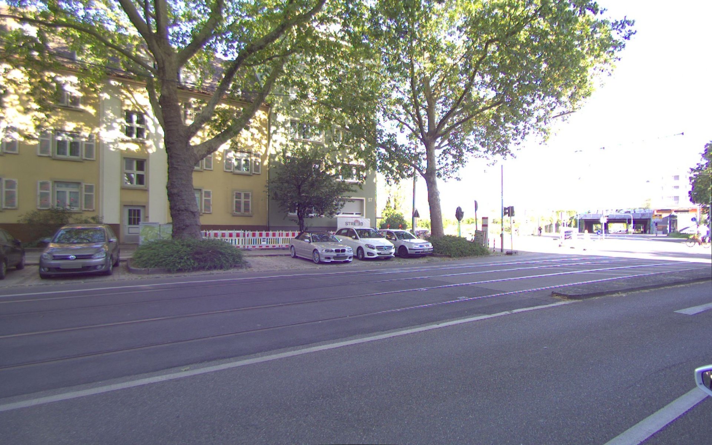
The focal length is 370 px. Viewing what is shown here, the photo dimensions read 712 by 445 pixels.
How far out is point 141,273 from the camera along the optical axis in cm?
1183

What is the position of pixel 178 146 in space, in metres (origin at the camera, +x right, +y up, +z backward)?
(-6.93, 2.92, -14.02)

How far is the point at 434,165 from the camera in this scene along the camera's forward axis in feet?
75.7

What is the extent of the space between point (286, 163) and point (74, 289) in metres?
16.9

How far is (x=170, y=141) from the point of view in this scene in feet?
45.7

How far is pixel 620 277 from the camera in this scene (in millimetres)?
9716

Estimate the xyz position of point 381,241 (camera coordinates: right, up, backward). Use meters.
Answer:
(1.10, -0.78, -17.62)

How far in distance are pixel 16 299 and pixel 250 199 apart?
2073 centimetres

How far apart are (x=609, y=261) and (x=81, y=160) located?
28.3 metres

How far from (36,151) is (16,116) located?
77.2 inches

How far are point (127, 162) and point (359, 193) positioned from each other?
1857cm

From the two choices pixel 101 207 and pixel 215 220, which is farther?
pixel 215 220

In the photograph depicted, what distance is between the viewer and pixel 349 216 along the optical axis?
30.5m

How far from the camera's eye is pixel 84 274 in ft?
37.5

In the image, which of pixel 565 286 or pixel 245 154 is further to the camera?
pixel 245 154

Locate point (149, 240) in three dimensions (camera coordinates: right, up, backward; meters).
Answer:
(-7.92, -0.55, -13.80)

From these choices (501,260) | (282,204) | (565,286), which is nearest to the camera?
(565,286)

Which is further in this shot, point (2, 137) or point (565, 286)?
point (2, 137)

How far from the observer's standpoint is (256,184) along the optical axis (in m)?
27.6

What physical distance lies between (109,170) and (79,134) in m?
2.49

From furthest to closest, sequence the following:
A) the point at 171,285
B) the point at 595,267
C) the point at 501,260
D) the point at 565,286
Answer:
the point at 501,260 > the point at 595,267 > the point at 171,285 > the point at 565,286

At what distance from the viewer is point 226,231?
20422mm

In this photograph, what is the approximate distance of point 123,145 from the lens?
899 inches
